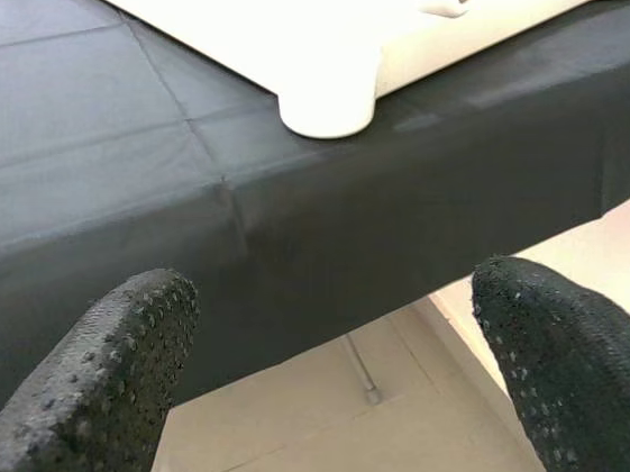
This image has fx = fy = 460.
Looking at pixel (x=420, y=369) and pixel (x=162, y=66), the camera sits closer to pixel (x=162, y=66).
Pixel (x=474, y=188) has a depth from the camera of 0.257 m.
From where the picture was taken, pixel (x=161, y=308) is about 0.082 m away.
